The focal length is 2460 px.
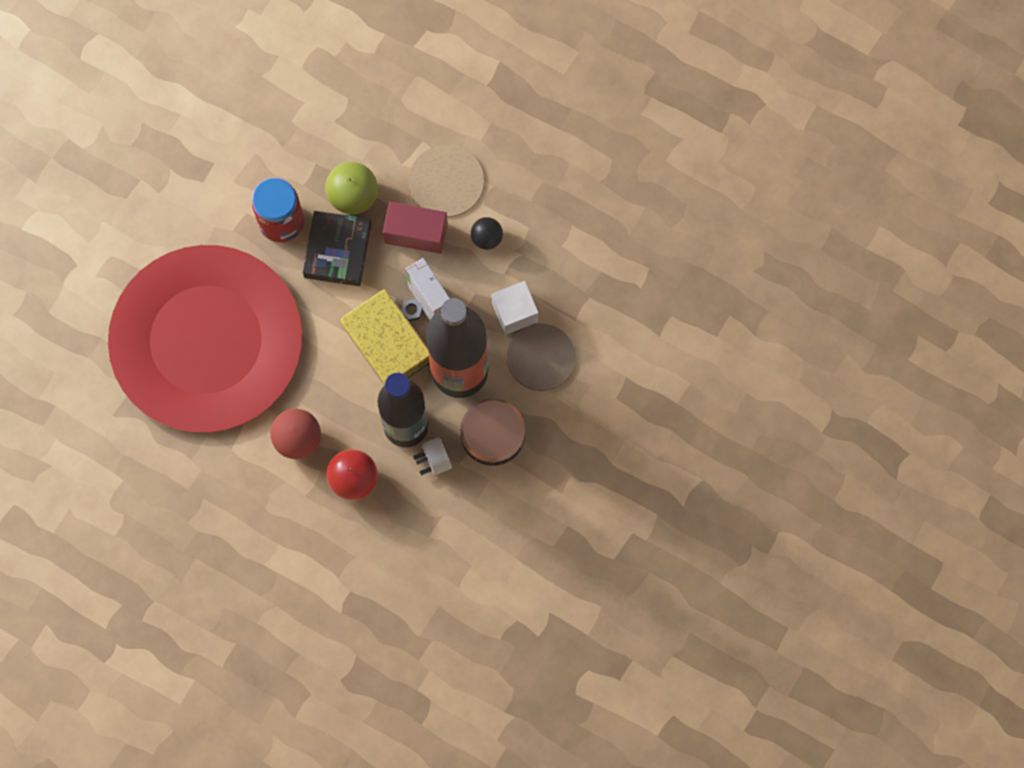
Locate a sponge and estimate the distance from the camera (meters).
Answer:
(386, 337), 3.245 meters

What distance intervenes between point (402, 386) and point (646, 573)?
0.43m

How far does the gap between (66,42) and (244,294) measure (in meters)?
0.44

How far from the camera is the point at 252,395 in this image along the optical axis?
10.667 ft

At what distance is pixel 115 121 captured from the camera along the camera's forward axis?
3355 millimetres

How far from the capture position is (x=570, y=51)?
3.38 meters

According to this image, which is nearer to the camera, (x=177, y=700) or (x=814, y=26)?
(x=177, y=700)

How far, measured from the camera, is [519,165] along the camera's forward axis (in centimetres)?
333.7

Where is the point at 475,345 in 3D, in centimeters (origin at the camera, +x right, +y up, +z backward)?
(-4.6, 4.8, -306.8)

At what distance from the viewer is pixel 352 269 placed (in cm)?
327.5

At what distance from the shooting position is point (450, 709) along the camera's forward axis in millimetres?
3162

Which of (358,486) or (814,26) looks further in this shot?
(814,26)

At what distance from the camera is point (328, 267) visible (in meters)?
3.28

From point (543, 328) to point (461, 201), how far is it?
0.687 ft

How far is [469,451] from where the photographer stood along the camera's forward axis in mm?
3211

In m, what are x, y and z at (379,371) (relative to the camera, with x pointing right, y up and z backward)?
(-0.174, 0.016, -3.234)

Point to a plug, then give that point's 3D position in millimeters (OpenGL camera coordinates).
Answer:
(433, 457), at (-102, -96, -3198)

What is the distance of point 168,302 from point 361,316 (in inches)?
10.41
